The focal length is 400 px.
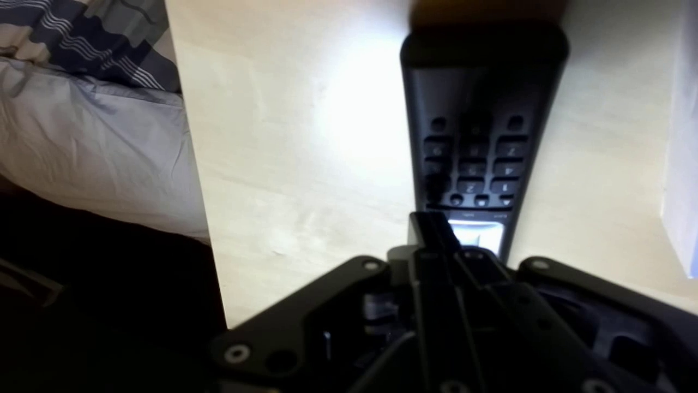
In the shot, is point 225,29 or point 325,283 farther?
point 225,29

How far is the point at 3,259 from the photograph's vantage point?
1.904m

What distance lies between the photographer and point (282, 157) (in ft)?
0.677

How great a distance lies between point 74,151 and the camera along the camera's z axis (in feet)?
2.570

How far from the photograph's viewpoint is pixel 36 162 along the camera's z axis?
2.720 ft

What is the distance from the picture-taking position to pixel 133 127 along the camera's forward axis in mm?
726

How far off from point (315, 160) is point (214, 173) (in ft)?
0.214

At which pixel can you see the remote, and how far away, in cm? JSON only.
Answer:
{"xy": [482, 97], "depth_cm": 13.0}

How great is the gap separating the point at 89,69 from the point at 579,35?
2.619 feet

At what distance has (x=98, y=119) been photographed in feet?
2.385

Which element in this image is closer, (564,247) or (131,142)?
(564,247)

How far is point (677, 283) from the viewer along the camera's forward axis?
228mm

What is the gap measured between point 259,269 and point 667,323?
25.9 centimetres

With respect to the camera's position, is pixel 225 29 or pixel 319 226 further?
pixel 319 226

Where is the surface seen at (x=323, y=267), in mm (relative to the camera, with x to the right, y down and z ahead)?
(-20, 51, 286)

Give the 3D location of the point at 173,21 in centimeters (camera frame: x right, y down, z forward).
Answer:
(-7.0, -6.9, 15.8)

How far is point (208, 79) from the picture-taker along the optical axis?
177 millimetres

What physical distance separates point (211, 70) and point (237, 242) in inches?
5.57
